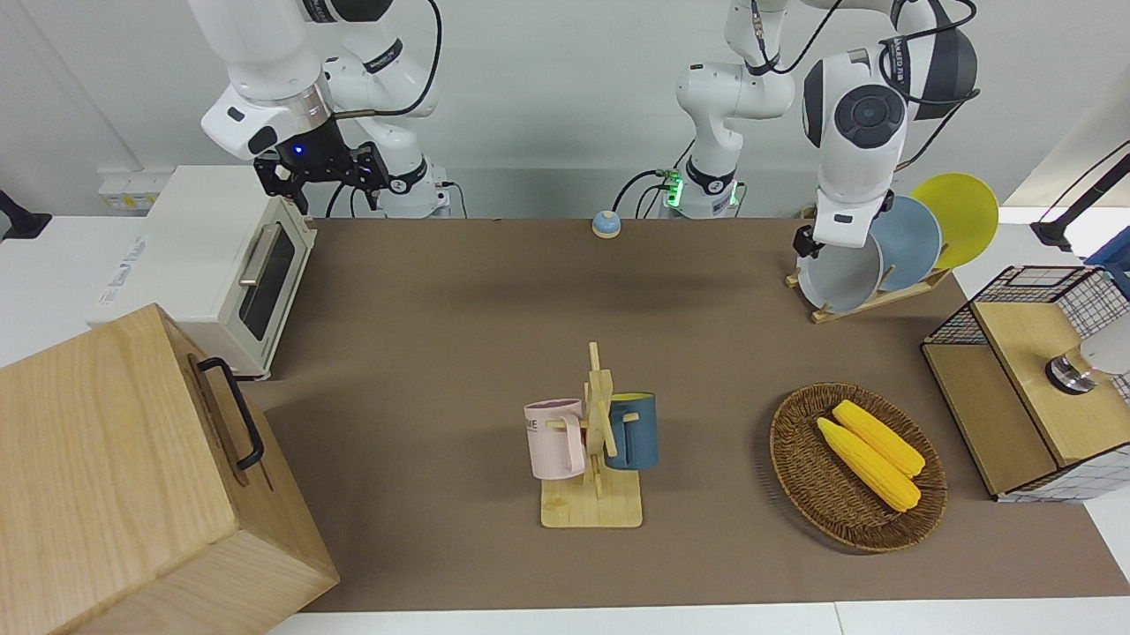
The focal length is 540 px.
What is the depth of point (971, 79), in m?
0.623
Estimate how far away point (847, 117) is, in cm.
60.3
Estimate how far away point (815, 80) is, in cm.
67.1
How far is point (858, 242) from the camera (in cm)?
71.2
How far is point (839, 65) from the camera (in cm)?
65.2
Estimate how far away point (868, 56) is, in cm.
64.4
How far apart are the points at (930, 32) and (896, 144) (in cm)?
15.9
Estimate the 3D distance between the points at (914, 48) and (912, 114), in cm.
7.3
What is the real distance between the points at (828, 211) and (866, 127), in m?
0.148
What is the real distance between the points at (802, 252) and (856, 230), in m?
0.150
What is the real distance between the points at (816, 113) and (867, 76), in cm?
6.4
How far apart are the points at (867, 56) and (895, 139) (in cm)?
12.6
